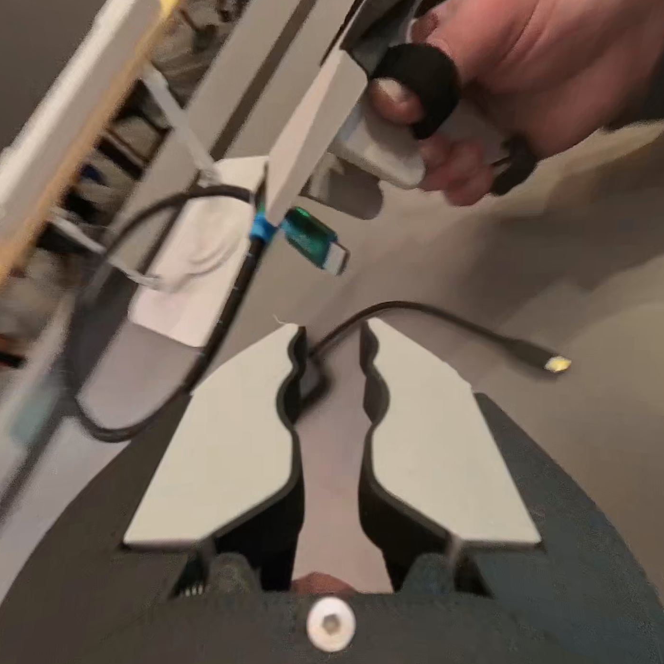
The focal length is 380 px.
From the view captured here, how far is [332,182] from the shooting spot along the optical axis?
0.197 meters

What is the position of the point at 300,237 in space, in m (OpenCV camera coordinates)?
(-0.015, -0.043, 0.183)

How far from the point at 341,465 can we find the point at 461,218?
19.4 centimetres

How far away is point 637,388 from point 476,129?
15.3 centimetres

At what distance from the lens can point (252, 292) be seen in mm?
368

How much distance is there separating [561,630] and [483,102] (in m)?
0.222

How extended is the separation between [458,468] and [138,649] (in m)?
0.057

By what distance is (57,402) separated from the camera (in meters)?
0.466

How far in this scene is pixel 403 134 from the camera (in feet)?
0.561

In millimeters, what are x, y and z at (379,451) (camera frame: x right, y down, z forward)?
(10, 25, 76)

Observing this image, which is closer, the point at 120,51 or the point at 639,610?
the point at 639,610

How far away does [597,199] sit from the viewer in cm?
23.9

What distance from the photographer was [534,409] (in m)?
0.207

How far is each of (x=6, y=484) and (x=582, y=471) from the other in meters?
0.582

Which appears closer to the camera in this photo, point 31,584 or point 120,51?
point 31,584

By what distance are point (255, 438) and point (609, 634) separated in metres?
0.064

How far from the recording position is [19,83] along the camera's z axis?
0.274 m

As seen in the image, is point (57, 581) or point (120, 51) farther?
point (120, 51)

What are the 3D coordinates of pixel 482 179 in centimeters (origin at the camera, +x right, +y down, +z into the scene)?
(8.1, -8.0, 21.0)

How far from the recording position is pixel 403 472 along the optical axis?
72mm

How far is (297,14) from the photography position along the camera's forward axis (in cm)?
56.0
